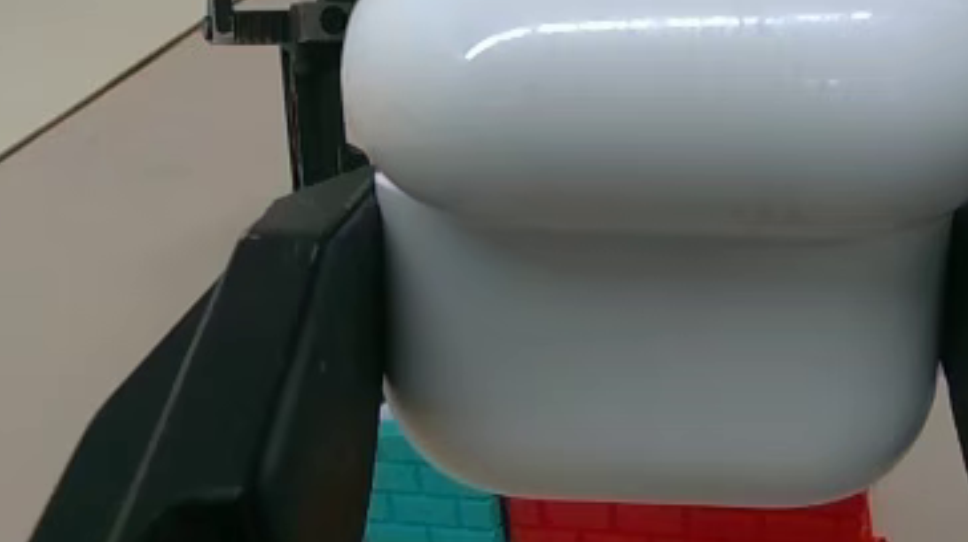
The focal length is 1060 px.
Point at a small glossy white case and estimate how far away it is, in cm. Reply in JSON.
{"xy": [682, 221], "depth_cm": 8.1}
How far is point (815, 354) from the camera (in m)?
0.088
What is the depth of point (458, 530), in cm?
20.8
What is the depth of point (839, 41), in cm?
7.6
